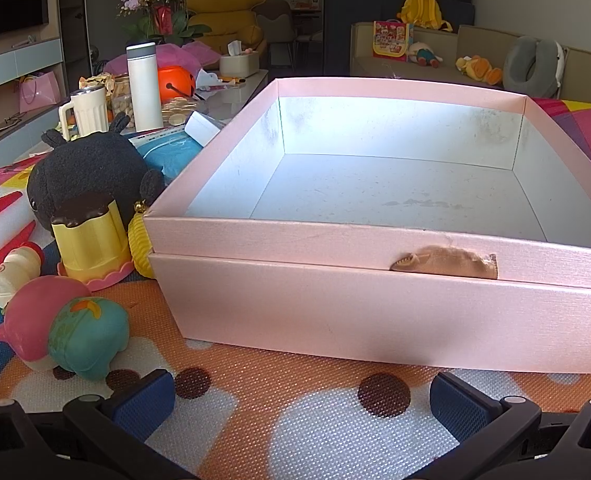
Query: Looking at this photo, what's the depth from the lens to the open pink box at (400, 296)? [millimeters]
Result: 131 millimeters.
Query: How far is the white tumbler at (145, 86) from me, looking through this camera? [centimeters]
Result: 73.0 centimeters.
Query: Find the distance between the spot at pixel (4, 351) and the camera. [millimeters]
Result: 156 millimeters.
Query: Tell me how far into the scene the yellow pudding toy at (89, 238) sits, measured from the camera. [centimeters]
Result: 19.0 centimeters.
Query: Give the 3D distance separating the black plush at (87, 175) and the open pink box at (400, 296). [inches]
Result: 7.7 inches.
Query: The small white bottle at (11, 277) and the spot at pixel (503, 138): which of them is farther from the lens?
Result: The spot at pixel (503, 138).
